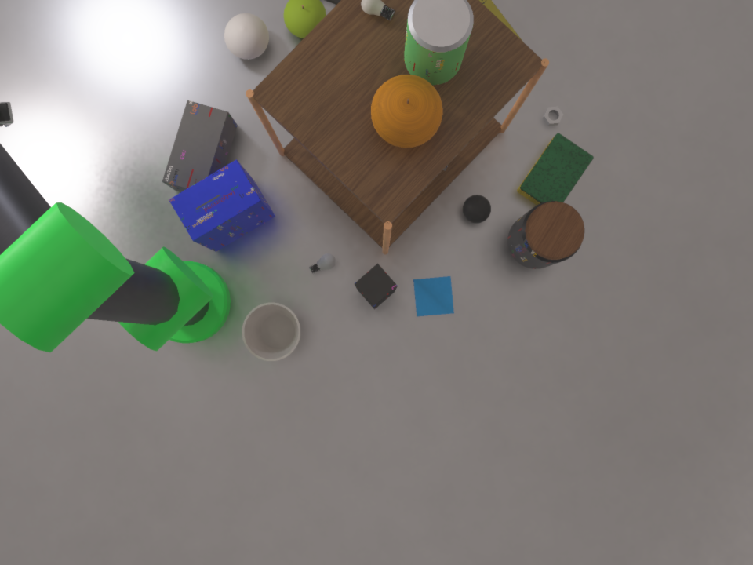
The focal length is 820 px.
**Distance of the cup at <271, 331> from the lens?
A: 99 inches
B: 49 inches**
B

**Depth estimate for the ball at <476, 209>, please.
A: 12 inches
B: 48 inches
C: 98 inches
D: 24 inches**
B

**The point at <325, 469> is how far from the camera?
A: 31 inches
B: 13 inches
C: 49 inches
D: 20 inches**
C

